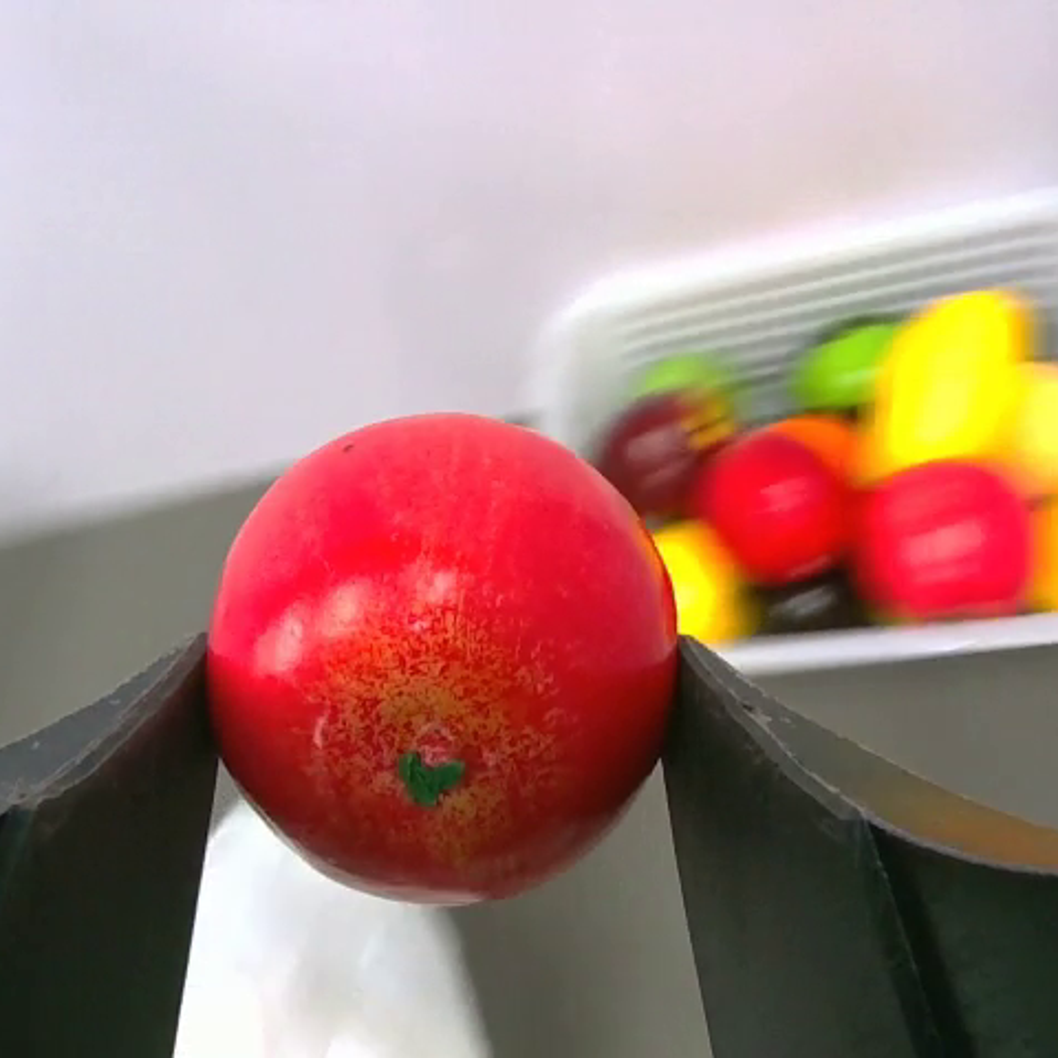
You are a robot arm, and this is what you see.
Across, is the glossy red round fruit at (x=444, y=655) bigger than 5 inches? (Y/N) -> N
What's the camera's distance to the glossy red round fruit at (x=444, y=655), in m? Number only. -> 0.11
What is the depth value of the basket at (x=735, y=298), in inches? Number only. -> 21
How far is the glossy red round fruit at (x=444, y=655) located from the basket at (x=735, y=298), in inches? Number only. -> 19
